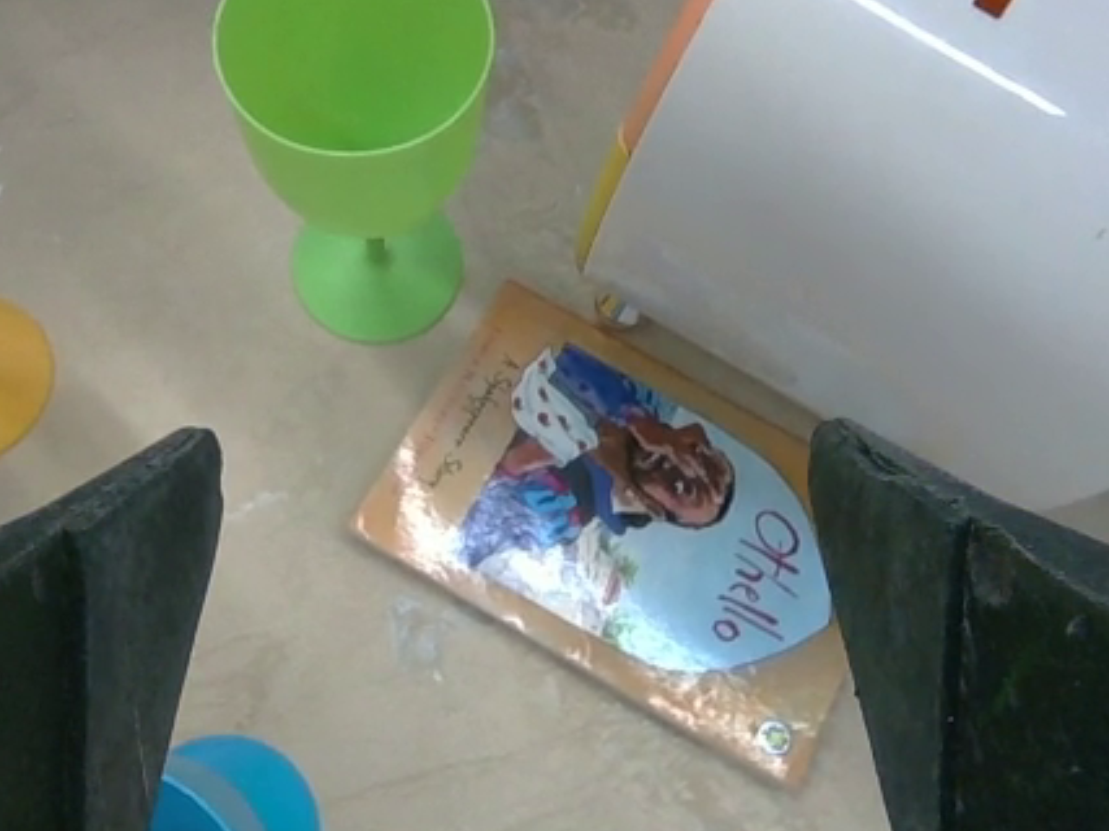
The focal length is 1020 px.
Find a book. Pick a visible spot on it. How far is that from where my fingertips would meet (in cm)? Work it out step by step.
Where the fingertips would meet: pixel (505, 441), depth ≈ 15.0 cm
Book: pixel (575, 486), depth ≈ 41.9 cm
Forward = object depth - fingertip depth = 41.9 - 15.0 = 26.9 cm
Right of the fingertips ≈ 2.6 cm
Down from the fingertips ≈ 4.7 cm
Distance = sqrt(forward^2 + right^2 + down^2) = sqrt(26.9^2 + 2.6^2 + 4.7^2) = 27.4 cm
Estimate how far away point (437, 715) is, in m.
0.392
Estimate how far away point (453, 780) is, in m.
0.384
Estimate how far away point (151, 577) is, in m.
0.122
